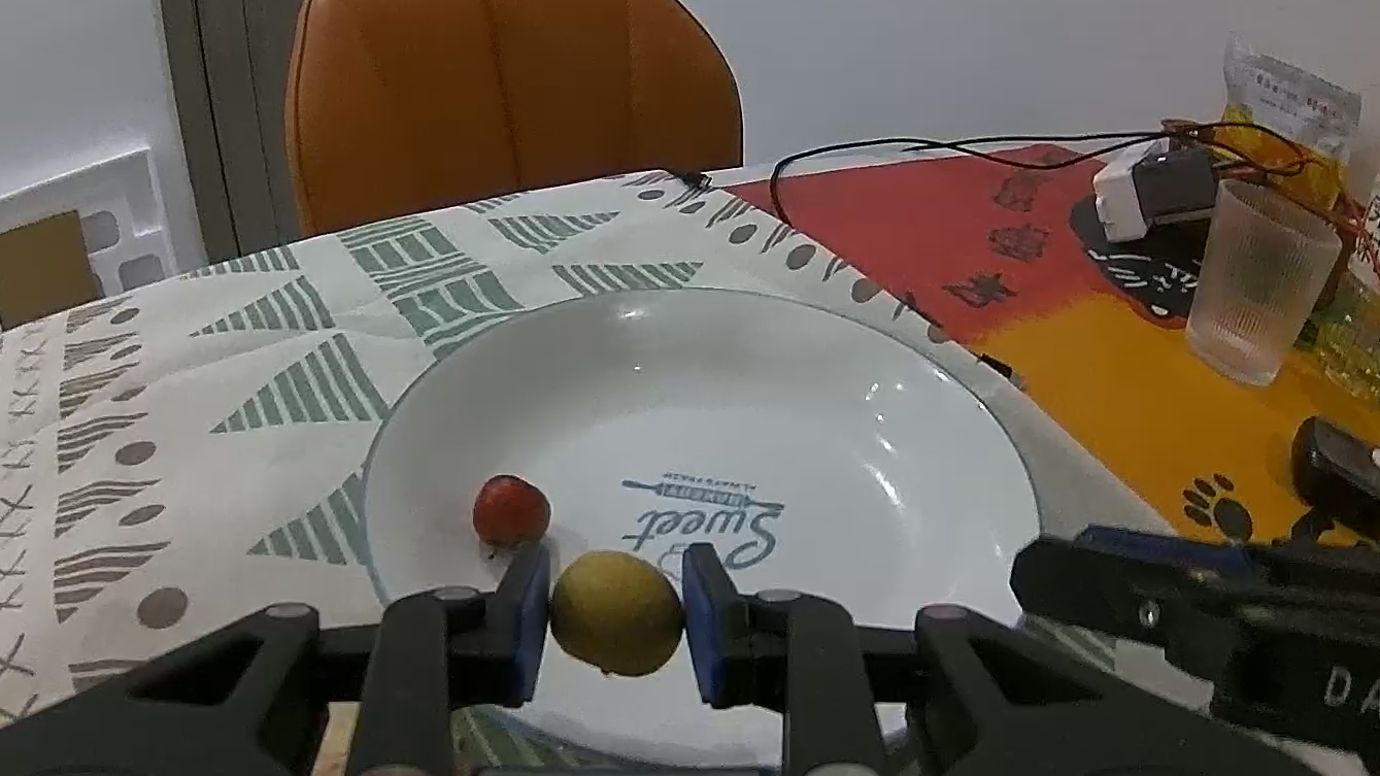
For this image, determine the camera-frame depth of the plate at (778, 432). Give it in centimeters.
28.2 centimeters.
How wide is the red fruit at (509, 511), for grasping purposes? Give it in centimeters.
2.4 centimeters.
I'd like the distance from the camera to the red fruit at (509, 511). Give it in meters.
0.226 meters.
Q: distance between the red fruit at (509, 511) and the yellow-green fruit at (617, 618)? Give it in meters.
0.106 meters.
